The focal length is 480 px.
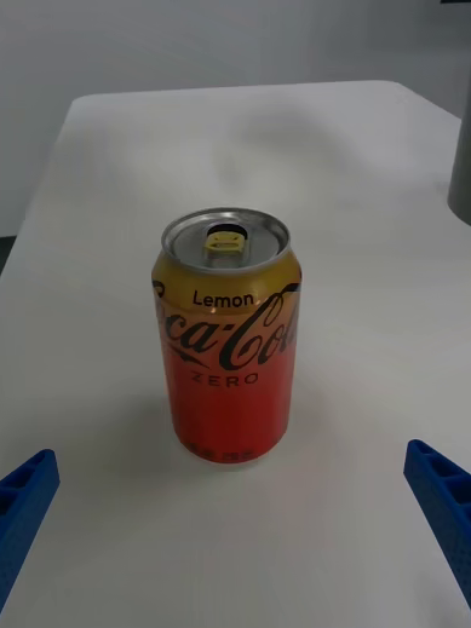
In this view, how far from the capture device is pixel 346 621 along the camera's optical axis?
0.622ft

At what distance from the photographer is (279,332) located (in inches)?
7.90

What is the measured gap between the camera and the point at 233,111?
2.582 ft

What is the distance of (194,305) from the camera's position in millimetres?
185

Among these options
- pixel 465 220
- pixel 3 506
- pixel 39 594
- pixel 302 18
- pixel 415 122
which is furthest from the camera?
pixel 302 18

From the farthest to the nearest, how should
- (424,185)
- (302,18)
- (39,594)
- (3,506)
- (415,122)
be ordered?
(302,18) > (415,122) > (424,185) > (39,594) > (3,506)

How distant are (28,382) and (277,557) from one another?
183mm

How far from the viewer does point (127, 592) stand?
196 millimetres

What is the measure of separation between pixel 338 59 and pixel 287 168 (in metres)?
1.341

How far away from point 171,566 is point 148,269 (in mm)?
252

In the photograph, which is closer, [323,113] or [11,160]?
[323,113]

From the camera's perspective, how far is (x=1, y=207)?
1867 millimetres

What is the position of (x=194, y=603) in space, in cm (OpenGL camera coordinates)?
(-1.7, -12.0, -19.4)

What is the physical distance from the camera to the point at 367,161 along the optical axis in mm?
606

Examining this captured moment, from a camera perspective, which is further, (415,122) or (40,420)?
(415,122)

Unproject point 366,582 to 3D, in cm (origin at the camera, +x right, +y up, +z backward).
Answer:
(5.6, -11.6, -20.2)

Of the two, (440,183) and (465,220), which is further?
(440,183)

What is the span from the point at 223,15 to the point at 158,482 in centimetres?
168.2

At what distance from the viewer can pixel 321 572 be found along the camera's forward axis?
205mm

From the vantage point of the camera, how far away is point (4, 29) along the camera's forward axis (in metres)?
1.460

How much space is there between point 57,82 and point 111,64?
0.192 m

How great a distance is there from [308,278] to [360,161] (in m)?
0.288

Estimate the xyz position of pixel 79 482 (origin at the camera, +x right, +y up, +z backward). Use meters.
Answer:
(-0.079, -0.085, -0.238)
